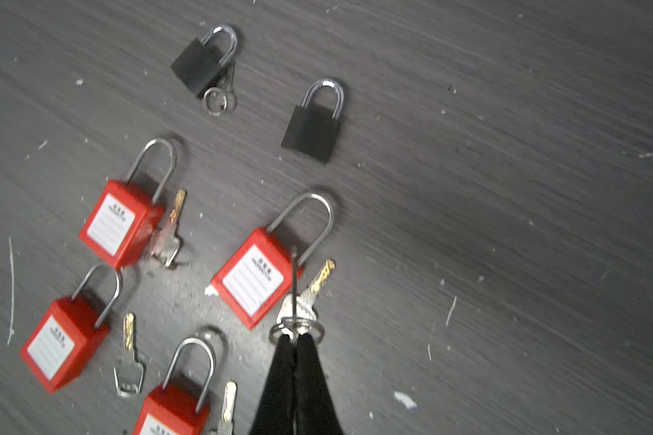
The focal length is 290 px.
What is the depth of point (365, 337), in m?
0.181
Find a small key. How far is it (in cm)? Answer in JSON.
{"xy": [130, 369], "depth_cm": 20.9}
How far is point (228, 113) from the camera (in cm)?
21.3
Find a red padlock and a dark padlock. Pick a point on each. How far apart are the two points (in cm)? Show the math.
Red padlock: at (63, 342), depth: about 19.9 cm
Dark padlock: at (312, 131), depth: about 19.2 cm
Difference in the image plane: about 21.6 cm
Depth difference = 19.9 - 19.2 = 0.7 cm
Straight-line distance = sqrt(difference in the image plane^2 + depth difference^2) = sqrt(21.6^2 + 0.7^2) = 21.6 cm
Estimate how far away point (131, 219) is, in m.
0.197
